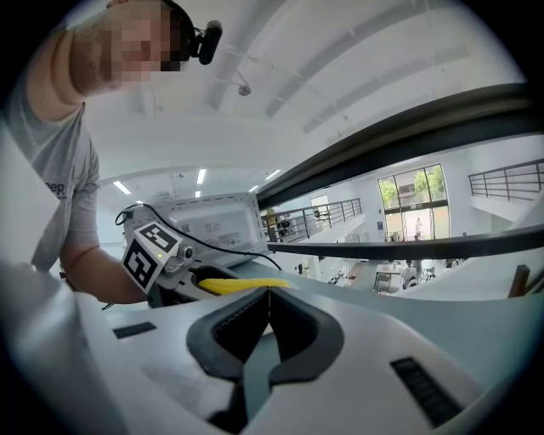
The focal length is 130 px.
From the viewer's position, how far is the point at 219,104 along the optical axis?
2034 millimetres

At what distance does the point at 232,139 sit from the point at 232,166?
65.6 centimetres

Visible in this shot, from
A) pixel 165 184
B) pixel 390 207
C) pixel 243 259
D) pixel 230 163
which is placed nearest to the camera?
pixel 243 259

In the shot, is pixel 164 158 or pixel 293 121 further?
pixel 293 121

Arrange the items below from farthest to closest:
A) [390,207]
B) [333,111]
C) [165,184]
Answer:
[390,207]
[165,184]
[333,111]

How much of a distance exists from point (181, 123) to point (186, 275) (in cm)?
308.3

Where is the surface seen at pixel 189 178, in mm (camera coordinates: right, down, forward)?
(-3236, -1608, 4438)

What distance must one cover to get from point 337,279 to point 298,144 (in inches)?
191.64

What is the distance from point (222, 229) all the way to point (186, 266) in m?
0.182

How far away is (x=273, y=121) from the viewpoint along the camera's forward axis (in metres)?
3.053

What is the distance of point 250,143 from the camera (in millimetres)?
2686

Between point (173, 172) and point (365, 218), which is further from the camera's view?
point (365, 218)

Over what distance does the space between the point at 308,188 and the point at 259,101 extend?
3408 mm

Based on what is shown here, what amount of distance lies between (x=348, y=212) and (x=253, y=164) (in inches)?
189.66

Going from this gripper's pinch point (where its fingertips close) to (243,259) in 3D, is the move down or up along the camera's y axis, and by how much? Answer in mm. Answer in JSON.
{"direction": "down", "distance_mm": 86}

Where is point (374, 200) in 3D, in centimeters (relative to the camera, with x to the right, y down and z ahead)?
(528.7, -101.5, 560.5)

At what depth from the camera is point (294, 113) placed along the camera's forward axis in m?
2.946

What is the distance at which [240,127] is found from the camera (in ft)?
8.511

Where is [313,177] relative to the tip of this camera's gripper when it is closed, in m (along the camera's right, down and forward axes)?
(0.101, -0.151, 0.175)

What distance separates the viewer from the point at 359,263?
19.154ft

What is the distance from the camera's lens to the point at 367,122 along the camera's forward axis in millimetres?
3178

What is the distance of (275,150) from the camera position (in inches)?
121.25

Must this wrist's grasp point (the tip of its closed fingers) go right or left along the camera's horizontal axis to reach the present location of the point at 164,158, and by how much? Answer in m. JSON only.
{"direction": "left", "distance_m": 1.839}

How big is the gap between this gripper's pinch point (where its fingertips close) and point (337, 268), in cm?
541.6

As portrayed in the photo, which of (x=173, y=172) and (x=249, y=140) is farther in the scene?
(x=249, y=140)

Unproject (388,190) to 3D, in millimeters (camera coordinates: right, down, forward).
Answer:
(5796, -1451, 5082)

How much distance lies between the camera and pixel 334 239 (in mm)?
3904
